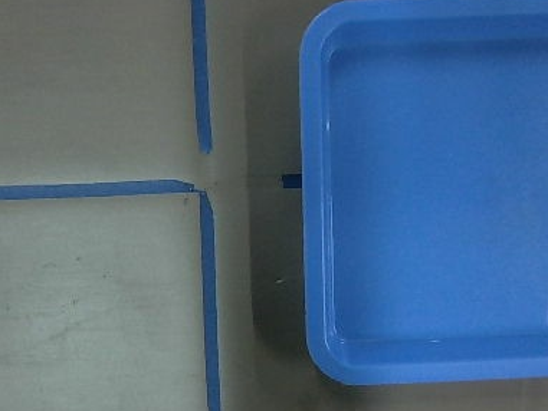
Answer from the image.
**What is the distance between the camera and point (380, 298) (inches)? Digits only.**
20.0

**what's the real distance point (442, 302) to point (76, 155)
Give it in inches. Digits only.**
11.5

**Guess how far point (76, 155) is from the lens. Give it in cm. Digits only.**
47.7

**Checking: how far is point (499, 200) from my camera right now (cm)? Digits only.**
50.8

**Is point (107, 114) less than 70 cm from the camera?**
yes

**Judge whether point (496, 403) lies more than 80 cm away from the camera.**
no

